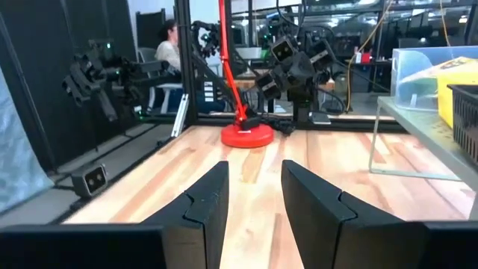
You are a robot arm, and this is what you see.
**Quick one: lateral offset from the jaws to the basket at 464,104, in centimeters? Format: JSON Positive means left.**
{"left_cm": -17.5}

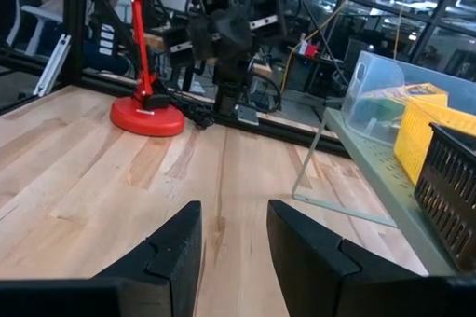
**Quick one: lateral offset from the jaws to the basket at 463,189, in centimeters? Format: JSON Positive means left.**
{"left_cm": -12.8}

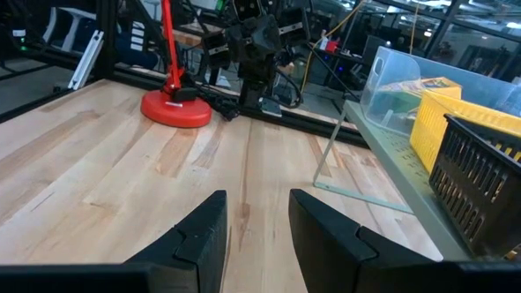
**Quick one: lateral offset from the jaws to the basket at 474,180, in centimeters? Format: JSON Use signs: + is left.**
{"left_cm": -12.8}

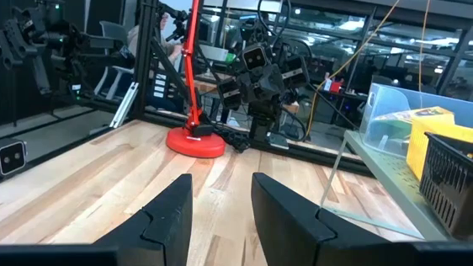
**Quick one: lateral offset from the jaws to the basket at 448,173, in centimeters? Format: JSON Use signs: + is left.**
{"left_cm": -16.6}

